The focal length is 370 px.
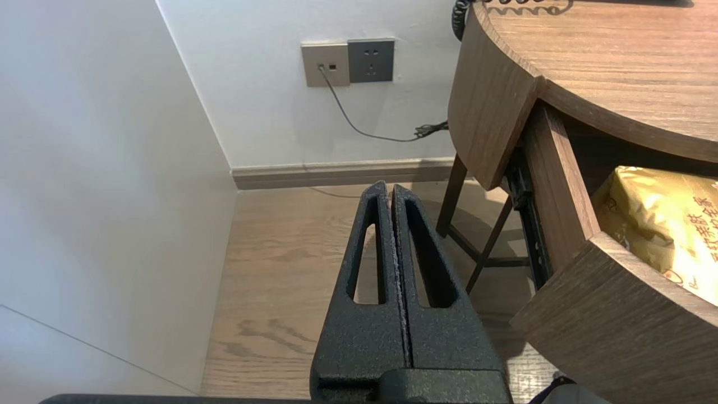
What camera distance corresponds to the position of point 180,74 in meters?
0.634

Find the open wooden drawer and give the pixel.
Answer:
(605, 314)

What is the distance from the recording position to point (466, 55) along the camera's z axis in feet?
1.236

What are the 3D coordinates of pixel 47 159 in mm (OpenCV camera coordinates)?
(-312, -49, 363)

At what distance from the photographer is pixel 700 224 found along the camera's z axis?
24.0 centimetres

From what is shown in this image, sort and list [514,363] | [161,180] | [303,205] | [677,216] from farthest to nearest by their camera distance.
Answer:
[303,205], [514,363], [161,180], [677,216]

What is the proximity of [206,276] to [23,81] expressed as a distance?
452mm

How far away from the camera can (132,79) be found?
499 mm

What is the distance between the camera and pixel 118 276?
0.463m

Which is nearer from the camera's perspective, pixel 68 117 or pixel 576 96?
pixel 576 96

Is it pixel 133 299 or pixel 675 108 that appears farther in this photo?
pixel 133 299

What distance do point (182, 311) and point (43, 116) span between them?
372 mm

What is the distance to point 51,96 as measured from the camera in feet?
1.209

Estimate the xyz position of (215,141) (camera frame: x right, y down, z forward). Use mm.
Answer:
(-305, -145, 783)

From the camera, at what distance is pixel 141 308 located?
507 millimetres

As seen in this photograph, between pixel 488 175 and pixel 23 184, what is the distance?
18.36 inches

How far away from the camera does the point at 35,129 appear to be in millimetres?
349

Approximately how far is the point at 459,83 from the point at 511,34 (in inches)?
3.26
